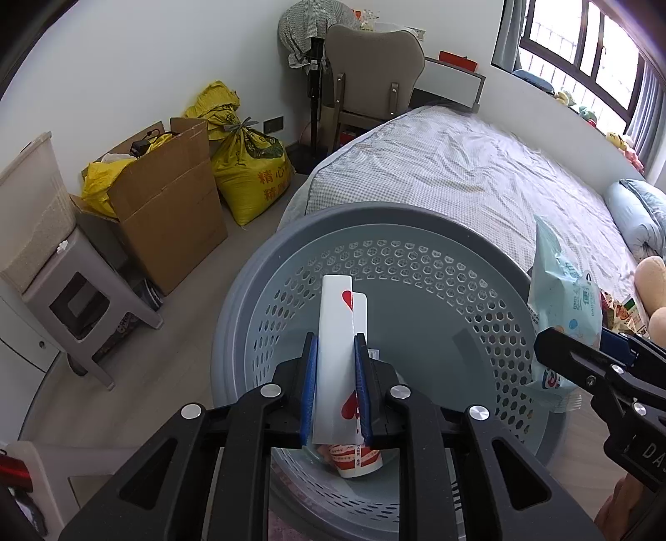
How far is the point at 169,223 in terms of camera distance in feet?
2.36

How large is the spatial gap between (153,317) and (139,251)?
246mm

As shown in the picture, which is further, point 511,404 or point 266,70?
point 266,70

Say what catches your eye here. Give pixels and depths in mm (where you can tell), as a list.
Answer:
- grey stool (87, 308)
- open grey perforated basket (437, 266): 249 mm
- wipes (562, 316)

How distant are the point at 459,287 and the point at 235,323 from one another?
22.2cm

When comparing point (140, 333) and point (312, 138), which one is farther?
point (312, 138)

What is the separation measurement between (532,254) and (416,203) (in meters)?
0.26

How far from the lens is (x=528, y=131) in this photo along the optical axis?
104.2cm

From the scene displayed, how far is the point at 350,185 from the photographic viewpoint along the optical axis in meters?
0.44

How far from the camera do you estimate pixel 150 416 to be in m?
0.60

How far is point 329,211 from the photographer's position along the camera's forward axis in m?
0.19

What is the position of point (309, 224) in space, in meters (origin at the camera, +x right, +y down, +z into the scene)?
(-0.018, -0.043, 0.182)

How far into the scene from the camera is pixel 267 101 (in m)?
1.11

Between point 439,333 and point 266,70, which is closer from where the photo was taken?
point 439,333

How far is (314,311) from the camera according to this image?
0.859 ft

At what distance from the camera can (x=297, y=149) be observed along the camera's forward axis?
4.982 feet

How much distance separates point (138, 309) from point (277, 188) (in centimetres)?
81.0

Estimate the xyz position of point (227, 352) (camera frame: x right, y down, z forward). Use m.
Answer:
(-0.053, 0.034, 0.117)
